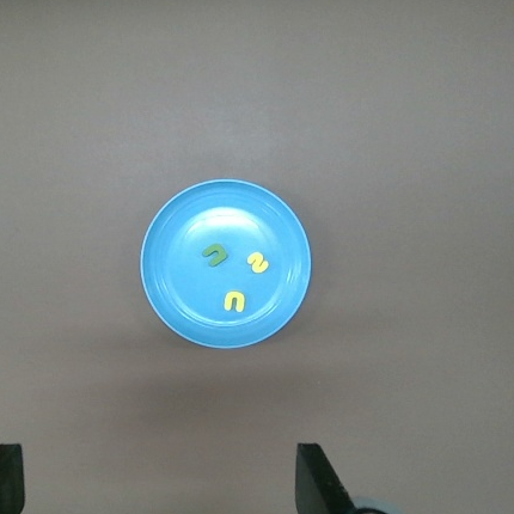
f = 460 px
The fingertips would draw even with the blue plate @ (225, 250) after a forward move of 39.7cm.
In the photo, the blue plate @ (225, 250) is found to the right of the gripper.
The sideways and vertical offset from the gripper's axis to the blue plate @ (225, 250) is 5.2cm to the right and 6.2cm up.
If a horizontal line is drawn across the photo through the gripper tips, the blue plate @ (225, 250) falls above it.
